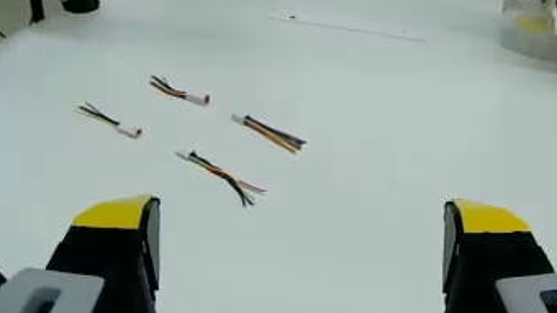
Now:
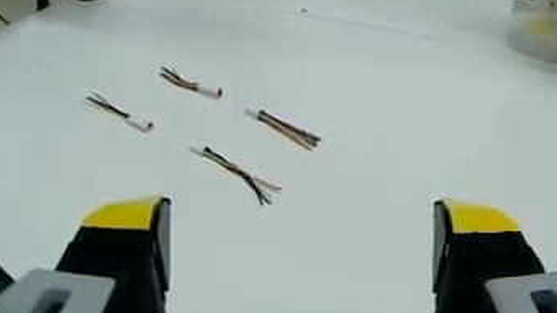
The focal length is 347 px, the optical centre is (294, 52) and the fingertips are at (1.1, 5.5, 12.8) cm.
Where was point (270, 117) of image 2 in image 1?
[255, 122]
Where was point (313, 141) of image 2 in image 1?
[298, 144]
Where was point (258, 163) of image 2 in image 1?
[242, 166]
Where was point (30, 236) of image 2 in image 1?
[26, 242]
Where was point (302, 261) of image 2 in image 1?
[286, 262]
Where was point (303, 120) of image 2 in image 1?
[288, 126]
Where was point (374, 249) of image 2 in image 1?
[360, 250]
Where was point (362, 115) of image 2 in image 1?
[349, 118]
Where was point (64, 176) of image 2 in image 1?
[57, 182]
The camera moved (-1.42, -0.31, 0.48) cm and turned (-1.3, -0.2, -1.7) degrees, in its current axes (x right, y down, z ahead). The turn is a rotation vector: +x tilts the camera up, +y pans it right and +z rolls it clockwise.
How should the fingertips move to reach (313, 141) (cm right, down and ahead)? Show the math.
In image 1: (298, 144)
Lens distortion: small
Without the rotation = (298, 144) rotated by (1.3, 0.2, 1.7) degrees = (297, 136)
Disparity in x = 297 - 313 = -16 px
Pixels from centre = 297 - 294 = 3 px
Depth = (focal length * move right - pixels from centre * move ahead) / disparity = (347 * (-1.42) - 3 * 0.48) / (-16) = (-492.74 - 1.44) / (-16) = -494.18 / (-16) = 30.9 cm
Right of the camera ~ 1.7 cm
Down from the camera ~ 8.1 cm
Offset = (right, down, depth) - fingertips = (1.7, 8.1, 30.9) - (1.1, 5.5, 12.8) = (0.6, 2.6, 18.1) cm
Would closing now pinch that exact spot? no
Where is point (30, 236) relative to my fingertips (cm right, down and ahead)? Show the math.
In image 1: (26, 242)
Lens distortion: too large to triangulate
Depth ~ 17.3 cm
Right of the camera ~ -19.7 cm
Down from the camera ~ 13.7 cm
Offset = (right, down, depth) - fingertips = (-19.7, 13.7, 17.3) - (1.1, 5.5, 12.8) = (-20.8, 8.2, 4.5) cm
Would closing now pinch that exact spot? no
